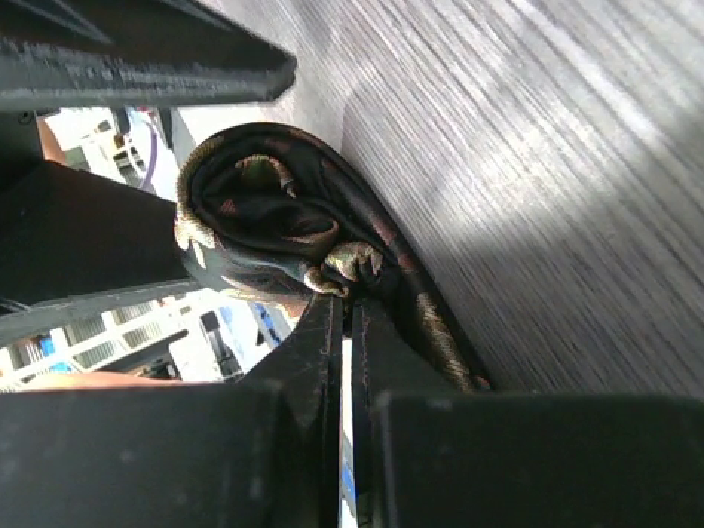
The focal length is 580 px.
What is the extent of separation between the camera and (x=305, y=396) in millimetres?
81

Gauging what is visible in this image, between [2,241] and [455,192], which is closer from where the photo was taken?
[455,192]

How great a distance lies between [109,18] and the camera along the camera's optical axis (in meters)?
0.119

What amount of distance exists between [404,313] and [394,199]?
2.6cm

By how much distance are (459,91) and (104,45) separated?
0.230 feet

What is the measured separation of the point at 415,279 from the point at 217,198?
0.051 meters

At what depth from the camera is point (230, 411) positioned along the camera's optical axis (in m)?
0.041

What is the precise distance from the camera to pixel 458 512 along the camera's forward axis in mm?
35

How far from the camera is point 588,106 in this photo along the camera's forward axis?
7.0cm

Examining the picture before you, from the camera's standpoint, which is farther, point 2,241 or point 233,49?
point 2,241

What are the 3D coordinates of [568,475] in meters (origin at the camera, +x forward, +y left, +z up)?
(0.032, -0.012, -0.012)

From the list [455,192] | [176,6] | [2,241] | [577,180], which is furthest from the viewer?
[2,241]

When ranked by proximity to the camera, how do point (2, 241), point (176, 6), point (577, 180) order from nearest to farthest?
point (577, 180) → point (176, 6) → point (2, 241)

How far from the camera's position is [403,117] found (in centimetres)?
11.3

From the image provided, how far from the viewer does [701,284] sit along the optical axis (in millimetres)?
66

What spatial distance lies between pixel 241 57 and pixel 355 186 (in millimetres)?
40

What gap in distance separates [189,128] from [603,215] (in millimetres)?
339

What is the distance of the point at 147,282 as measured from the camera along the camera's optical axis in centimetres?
16.3

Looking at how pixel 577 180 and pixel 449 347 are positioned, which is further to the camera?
pixel 449 347

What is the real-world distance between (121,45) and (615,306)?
0.102 m

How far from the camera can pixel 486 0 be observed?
0.255 ft

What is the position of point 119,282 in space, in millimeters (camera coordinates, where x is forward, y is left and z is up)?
(161, 64, -5)

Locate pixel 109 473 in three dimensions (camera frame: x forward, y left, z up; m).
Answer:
(0.033, 0.013, -0.012)
